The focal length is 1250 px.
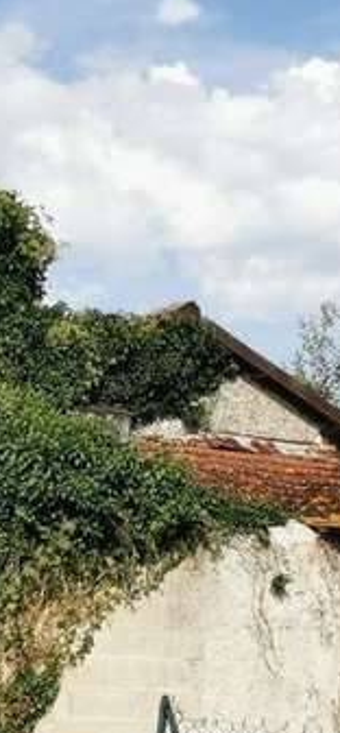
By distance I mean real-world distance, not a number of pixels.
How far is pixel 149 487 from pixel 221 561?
0.96 metres

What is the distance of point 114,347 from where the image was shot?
17078 millimetres

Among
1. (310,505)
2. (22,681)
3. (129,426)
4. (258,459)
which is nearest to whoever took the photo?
(22,681)

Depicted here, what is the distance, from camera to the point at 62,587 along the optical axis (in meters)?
9.61

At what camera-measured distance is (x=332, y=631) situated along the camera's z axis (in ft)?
35.9

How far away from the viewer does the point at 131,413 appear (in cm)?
1739

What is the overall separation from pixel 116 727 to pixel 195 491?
2.02 metres

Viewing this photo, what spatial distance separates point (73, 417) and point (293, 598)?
2457 mm

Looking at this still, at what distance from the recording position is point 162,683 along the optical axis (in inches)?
388

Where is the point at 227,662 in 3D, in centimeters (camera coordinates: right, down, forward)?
(49, 244, 1027)

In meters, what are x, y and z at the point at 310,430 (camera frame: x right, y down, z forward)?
(2.15, 1.00, 19.53)

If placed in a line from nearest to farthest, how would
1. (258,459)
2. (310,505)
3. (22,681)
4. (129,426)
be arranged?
(22,681) < (310,505) < (258,459) < (129,426)

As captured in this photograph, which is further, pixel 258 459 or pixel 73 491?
pixel 258 459

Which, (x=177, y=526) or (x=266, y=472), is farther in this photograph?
(x=266, y=472)

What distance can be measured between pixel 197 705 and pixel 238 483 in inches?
87.2

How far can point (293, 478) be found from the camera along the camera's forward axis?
12667 mm

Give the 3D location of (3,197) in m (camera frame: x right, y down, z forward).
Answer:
(-1.97, -1.97, 15.11)

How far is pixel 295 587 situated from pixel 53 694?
247cm

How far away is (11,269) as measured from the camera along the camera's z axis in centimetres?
1499

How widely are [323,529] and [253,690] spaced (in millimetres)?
1554

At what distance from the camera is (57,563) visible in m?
9.56

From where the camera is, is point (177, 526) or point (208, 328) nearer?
point (177, 526)

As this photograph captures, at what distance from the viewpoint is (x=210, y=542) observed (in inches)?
406
